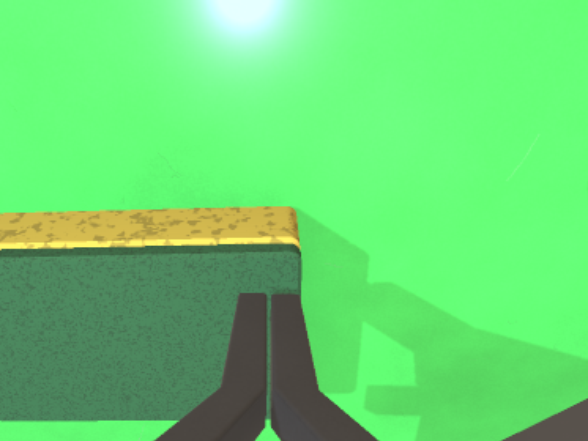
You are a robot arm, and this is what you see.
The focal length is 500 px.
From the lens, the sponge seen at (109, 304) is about 13.0 centimetres away.
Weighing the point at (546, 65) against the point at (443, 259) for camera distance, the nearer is the point at (546, 65).
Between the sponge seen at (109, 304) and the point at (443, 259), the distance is 10.2 centimetres.
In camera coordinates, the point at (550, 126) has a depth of 14.1 centimetres.
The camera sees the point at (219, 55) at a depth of 12.7 centimetres.
